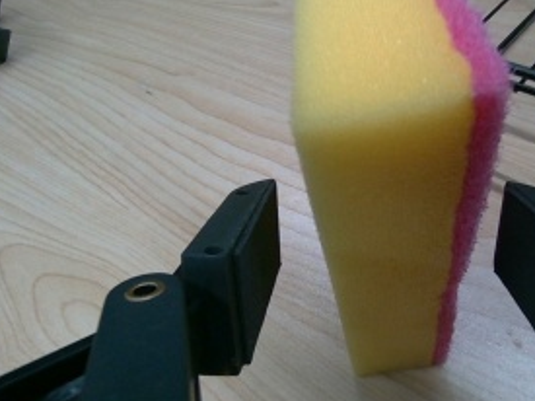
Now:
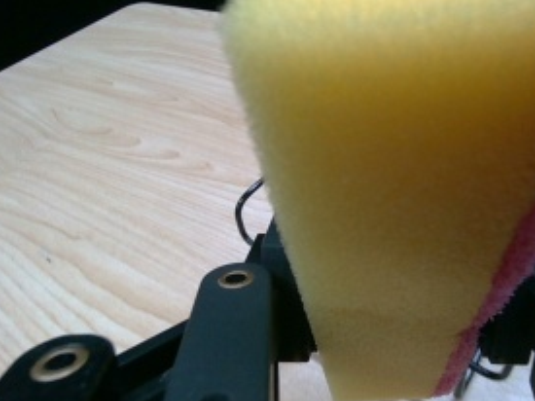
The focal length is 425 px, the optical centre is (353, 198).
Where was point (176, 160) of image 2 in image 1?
[276, 8]
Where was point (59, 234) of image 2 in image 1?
[155, 71]
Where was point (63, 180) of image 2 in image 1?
[149, 24]
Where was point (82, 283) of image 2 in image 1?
[192, 113]
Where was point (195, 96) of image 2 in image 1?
out of view
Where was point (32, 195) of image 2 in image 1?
[117, 37]
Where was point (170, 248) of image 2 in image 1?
[287, 84]
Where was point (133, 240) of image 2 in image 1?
[242, 76]
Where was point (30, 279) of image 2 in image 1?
[131, 108]
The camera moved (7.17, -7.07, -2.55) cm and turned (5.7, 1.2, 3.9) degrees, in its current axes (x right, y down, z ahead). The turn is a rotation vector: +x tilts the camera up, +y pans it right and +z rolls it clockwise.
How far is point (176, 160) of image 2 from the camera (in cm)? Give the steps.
Same point in image 1: (276, 8)
Lens distortion: small
With the camera's turn undone = (276, 8) rotated by (-5.7, -1.2, -3.9) degrees = (259, 62)
Shift in y = 62 − 160 = -98 px
Pixels from centre = 62 − 198 = -136 px
Depth = (focal length × move down − pixels from centre × move ahead) / shift = (425 × (-7.07) − (-136) × (-2.55)) / (-98) = (-3004.75 − 346.8) / (-98) = -3351.55 / (-98) = 34.2 cm
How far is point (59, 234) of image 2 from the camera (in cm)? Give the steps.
Same point in image 1: (155, 71)
Lens distortion: small
With the camera's turn undone = (155, 71) rotated by (-5.7, -1.2, -3.9) degrees = (142, 129)
Shift in y = 129 − 234 = -105 px
Pixels from centre = 129 − 198 = -69 px
Depth = (focal length × move down − pixels from centre × move ahead) / shift = (425 × (-7.07) − (-69) × (-2.55)) / (-105) = (-3004.75 − 175.95) / (-105) = -3180.7 / (-105) = 30.3 cm
